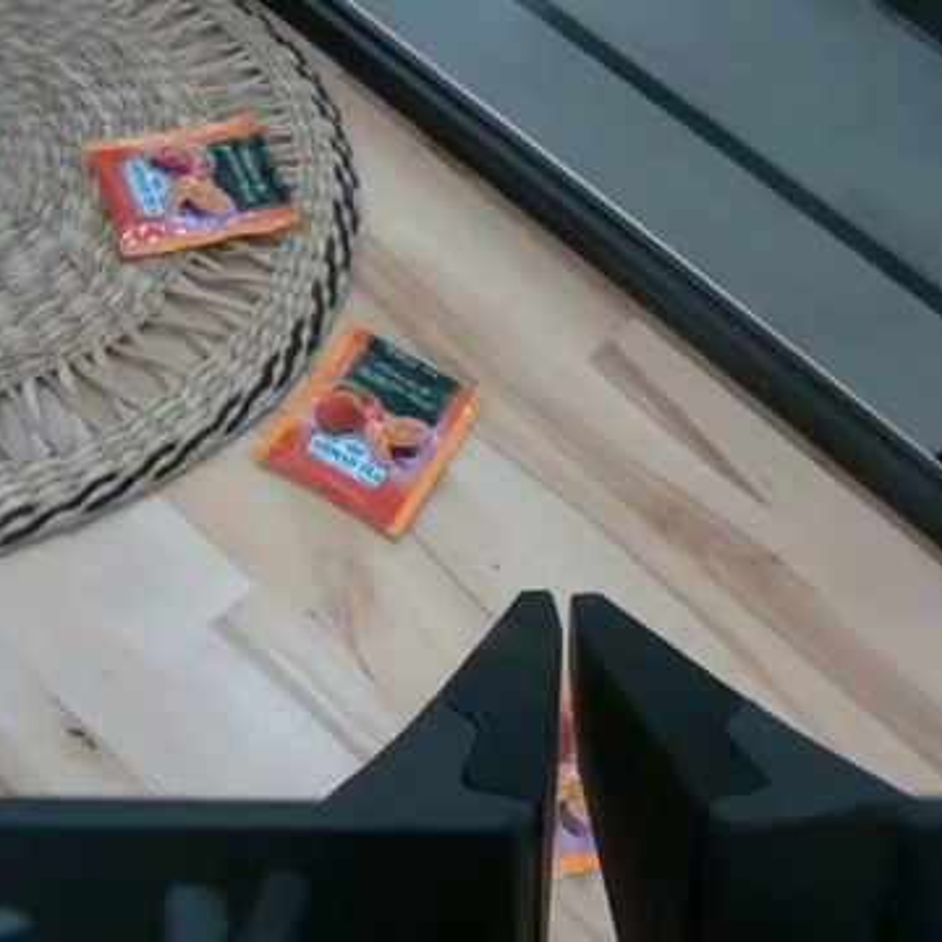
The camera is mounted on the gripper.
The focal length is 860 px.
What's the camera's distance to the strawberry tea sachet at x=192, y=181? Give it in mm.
367 millimetres
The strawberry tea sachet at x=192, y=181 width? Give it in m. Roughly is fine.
0.07 metres
